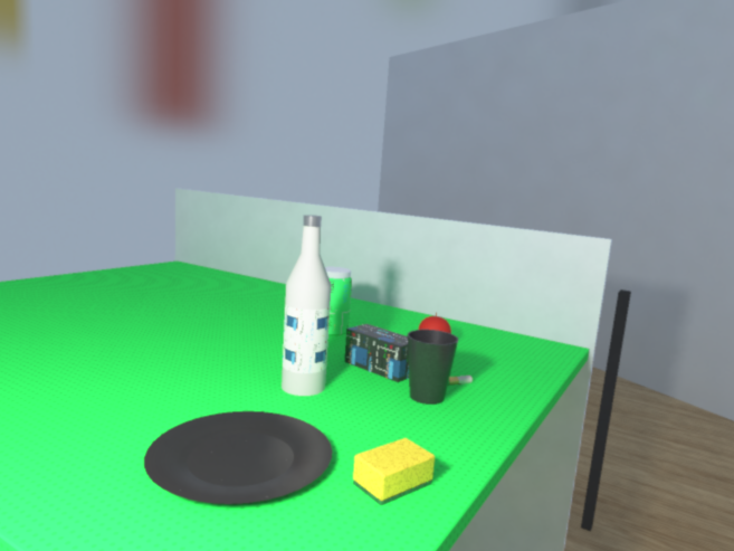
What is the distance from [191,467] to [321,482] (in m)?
0.161

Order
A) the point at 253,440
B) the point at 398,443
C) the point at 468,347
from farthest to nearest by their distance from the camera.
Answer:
the point at 468,347
the point at 253,440
the point at 398,443

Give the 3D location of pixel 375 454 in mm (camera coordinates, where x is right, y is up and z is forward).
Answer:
(11, -220, 672)

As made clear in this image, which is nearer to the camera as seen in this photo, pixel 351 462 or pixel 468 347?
pixel 351 462

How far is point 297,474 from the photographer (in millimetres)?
670

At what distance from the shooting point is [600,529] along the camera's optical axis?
2.038 metres

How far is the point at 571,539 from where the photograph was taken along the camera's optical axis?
196.9 cm

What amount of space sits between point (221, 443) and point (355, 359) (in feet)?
1.259

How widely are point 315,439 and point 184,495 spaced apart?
7.76 inches

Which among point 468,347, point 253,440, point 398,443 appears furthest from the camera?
point 468,347

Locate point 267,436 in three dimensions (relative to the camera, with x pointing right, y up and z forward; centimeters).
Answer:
(-14.0, -22.6, 77.2)

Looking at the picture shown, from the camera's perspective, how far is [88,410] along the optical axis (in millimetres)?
823

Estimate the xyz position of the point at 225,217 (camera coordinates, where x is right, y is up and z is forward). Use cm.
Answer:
(-49.3, 20.1, 191.3)

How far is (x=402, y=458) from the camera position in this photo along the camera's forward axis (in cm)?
66.5

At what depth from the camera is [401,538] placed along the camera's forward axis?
0.581 m

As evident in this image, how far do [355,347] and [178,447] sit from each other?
0.434m

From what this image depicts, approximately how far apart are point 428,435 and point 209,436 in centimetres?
31.5

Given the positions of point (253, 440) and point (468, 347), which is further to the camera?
point (468, 347)

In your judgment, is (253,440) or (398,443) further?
(253,440)

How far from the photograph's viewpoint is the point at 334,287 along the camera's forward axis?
1.246 meters

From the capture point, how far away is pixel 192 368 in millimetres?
1017

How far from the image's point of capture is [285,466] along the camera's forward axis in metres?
0.698

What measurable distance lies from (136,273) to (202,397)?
1.046 meters
